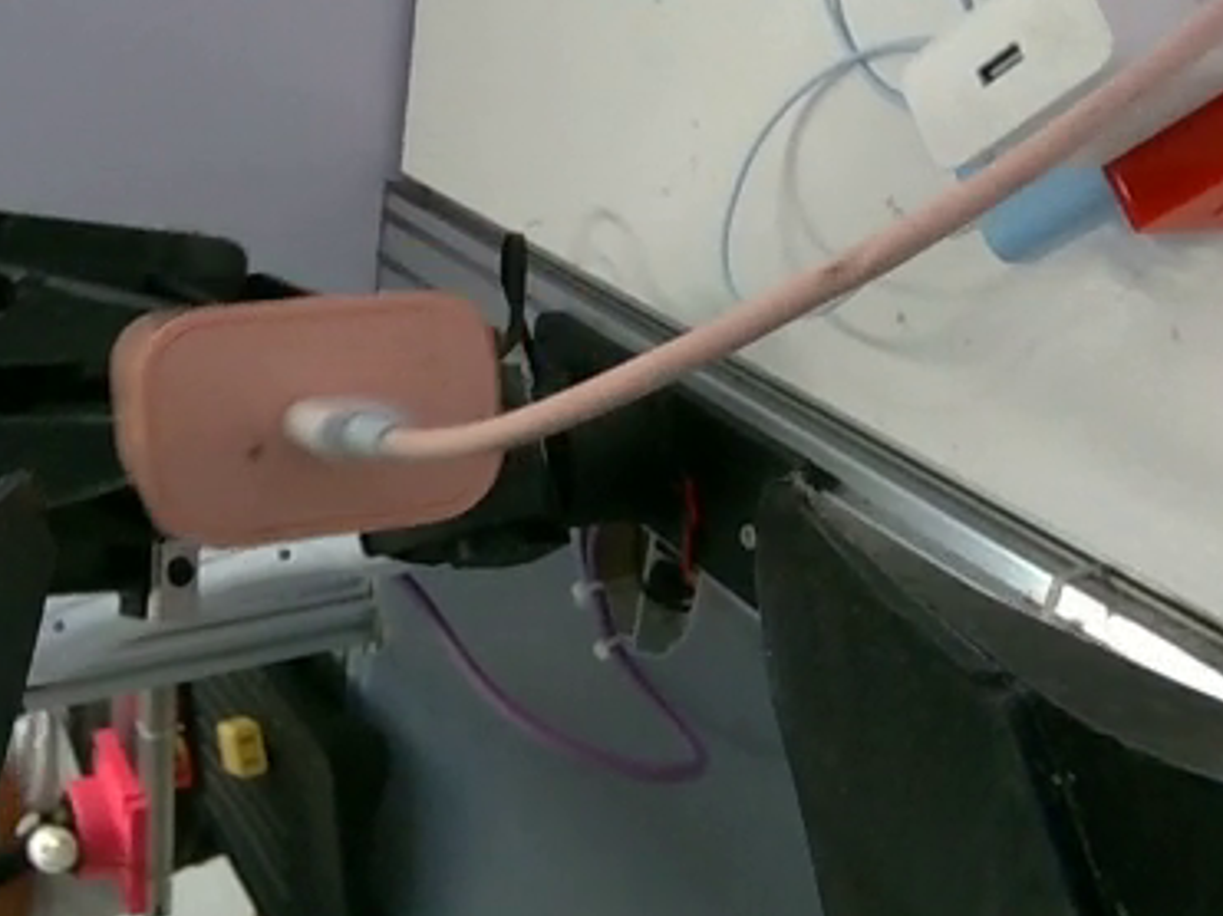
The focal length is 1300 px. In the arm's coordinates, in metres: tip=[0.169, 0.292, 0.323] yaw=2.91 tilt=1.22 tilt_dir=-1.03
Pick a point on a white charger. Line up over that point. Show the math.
White charger: pixel (1069, 14)
Going straight down, the gripper lands at: (395, 506)
Error right in the image ≈ -0.064 m, after correcting for the viewing angle (in raw pixels, the point is right of the landing spot)
Error up in the image ≈ 0.072 m
Image right, in the arm's axes = (cos(yaw), sin(yaw)) = (cos(2.91), sin(2.91)) = (-0.973, 0.230)
Image up, in the arm's axes = (-sin(yaw), cos(yaw)) = (-0.230, -0.973)
Move = error right × image right + error up × image up = -0.064 × (-0.973, 0.230) + 0.072 × (-0.230, -0.973) = (0.046, -0.085) m
Target = tip + move = (0.169, 0.292) + (0.046, -0.085) = (0.215, 0.207) m
Length of the move = √(0.046² + (-0.085)²) = 0.097 m
Lined up already (within 0.02 m)? 0.097 ≥ 0.02, so no
